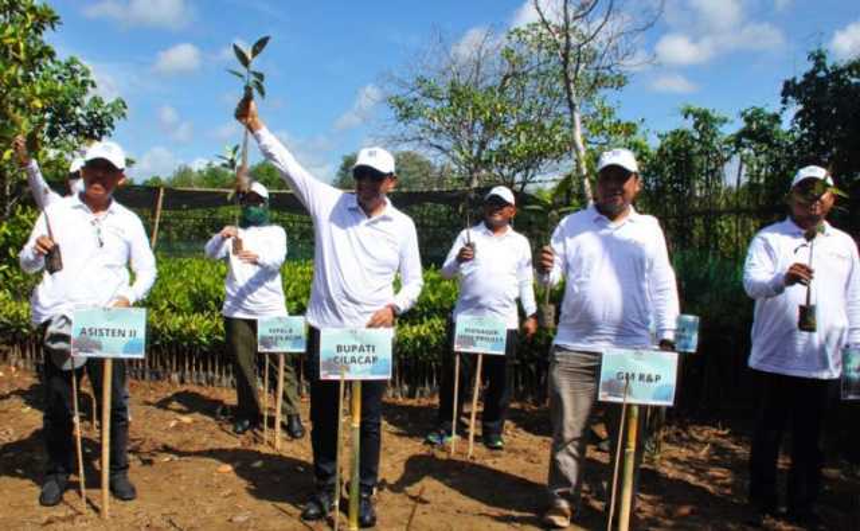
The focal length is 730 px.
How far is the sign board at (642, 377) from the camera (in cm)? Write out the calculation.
Opposite edges: (599, 379), (677, 378)
True size ≈ 38.4 cm
Apparent size = √((677 − 599)² + (379 − 378)²) = 78 px
Distance from the camera = focal length × true size / apparent size = 730 × 38.4 / 78 = 359.4 cm
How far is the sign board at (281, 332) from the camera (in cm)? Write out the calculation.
Opposite edges: (256, 333), (307, 333)
True size ≈ 37.0 cm
Apparent size = 307 − 256 = 51 px
Distance from the camera = focal length × true size / apparent size = 730 × 37.0 / 51 = 529.6 cm
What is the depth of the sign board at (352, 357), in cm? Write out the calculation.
Opposite edges: (319, 354), (392, 354)
True size ≈ 36.9 cm
Apparent size = 392 − 319 = 73 px
Distance from the camera = focal length × true size / apparent size = 730 × 36.9 / 73 = 369.0 cm
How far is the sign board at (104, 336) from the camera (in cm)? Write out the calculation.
Opposite edges: (71, 332), (146, 332)
True size ≈ 39.9 cm
Apparent size = 146 − 71 = 75 px
Distance from the camera = focal length × true size / apparent size = 730 × 39.9 / 75 = 388.4 cm
